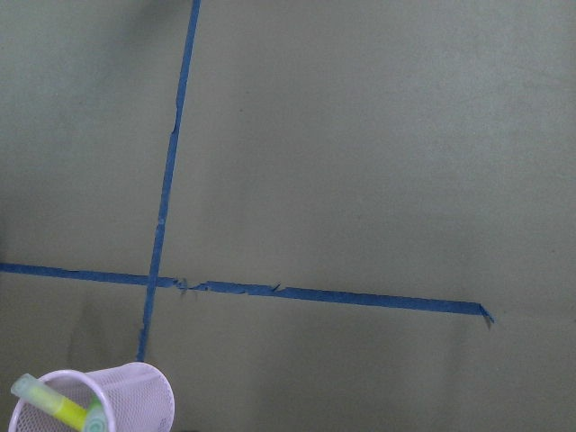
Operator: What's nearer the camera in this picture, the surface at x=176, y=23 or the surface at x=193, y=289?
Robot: surface at x=193, y=289
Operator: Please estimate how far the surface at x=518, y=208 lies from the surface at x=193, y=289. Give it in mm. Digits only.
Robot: 305
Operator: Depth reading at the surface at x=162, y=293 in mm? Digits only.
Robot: 413
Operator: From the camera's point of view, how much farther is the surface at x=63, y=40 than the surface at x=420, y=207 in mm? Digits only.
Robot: 150
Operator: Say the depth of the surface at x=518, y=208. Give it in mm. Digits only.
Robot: 356
